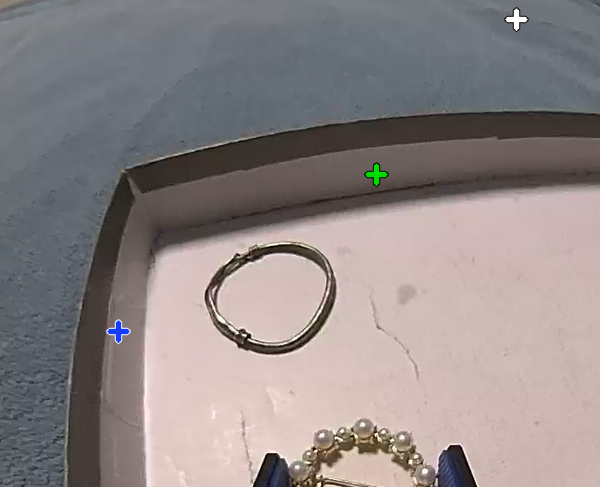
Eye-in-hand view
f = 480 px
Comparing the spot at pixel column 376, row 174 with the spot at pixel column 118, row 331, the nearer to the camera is the spot at pixel column 118, row 331.
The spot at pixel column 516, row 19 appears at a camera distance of 41.4cm.
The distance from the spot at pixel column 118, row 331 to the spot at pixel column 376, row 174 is 11.9cm.
